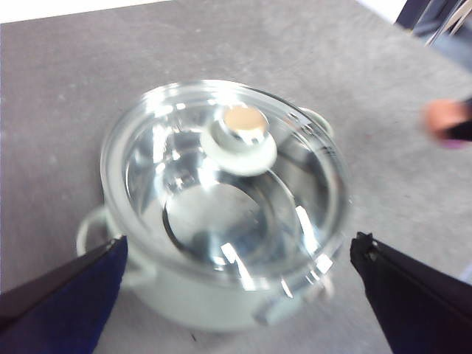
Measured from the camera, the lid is 44.4 centimeters away.
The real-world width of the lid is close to 23.5 centimeters.
